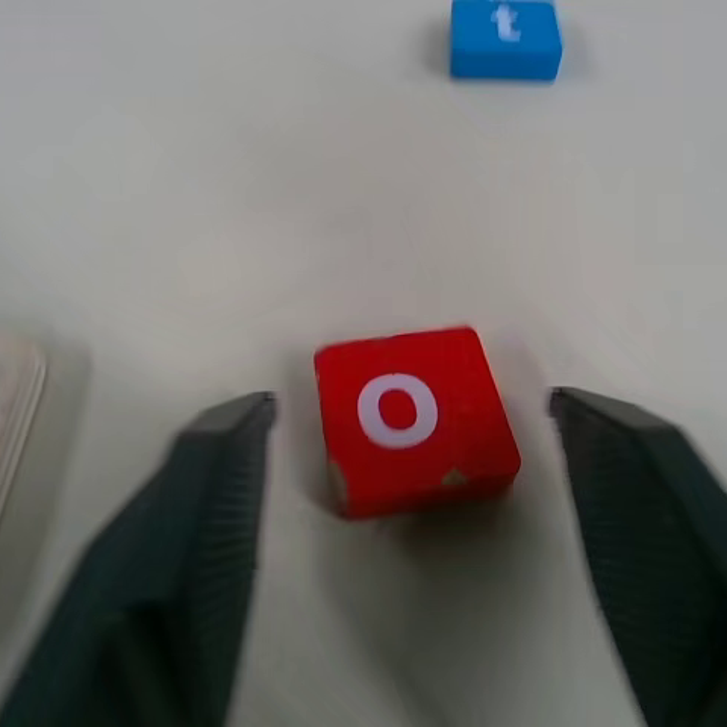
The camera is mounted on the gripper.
Question: Which side of the image centre has room free of the blue block near (499, 38), left or right?
Answer: left

Question: Towing the blue block near (499, 38) and the red block near (414, 420) away from the lens together, is the blue block near (499, 38) the trailing one?
Answer: no

Question: In a NumPy image array indexed as img[row, col] with row 0 at the top, is the row index of the red block near (414, 420) larger than that of the blue block near (499, 38)?
Answer: yes

Question: In the OpenGL convention, where the camera looks down the negative z axis, which object has a z value nearer to zero, the blue block near (499, 38) or the red block near (414, 420)?
Answer: the red block

